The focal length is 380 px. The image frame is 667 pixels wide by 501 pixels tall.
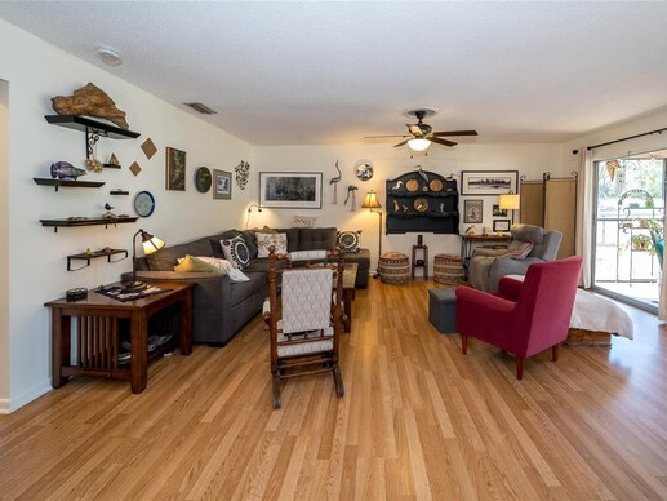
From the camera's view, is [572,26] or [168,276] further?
[168,276]

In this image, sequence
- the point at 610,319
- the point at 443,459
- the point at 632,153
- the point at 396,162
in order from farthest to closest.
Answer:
the point at 396,162 > the point at 632,153 > the point at 610,319 > the point at 443,459

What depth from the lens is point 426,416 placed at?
2.38 m

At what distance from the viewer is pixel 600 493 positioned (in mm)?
1675

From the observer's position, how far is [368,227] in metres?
7.19

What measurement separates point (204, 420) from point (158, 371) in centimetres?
98

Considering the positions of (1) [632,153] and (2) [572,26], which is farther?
(1) [632,153]

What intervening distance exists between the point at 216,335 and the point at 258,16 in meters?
2.67

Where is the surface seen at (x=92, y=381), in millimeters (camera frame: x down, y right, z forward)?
(1001, -1830, 3032)

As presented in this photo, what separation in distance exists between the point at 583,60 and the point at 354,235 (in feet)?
14.6

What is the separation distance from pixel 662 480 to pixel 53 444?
3.21m

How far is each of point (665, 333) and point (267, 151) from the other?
6.54 metres

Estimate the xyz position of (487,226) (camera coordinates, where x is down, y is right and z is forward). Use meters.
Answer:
(-0.45, 2.90, 6.90)

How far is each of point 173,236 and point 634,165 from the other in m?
6.30

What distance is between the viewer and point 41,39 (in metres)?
2.84

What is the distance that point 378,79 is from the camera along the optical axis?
3410mm

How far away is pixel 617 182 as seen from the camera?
539 cm

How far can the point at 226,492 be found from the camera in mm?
1811

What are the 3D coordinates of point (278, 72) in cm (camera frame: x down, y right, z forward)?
(-155, -48, 336)

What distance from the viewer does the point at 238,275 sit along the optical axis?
4002mm

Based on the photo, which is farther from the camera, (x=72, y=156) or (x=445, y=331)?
(x=445, y=331)

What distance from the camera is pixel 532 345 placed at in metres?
2.79

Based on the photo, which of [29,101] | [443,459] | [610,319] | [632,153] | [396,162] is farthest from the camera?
[396,162]
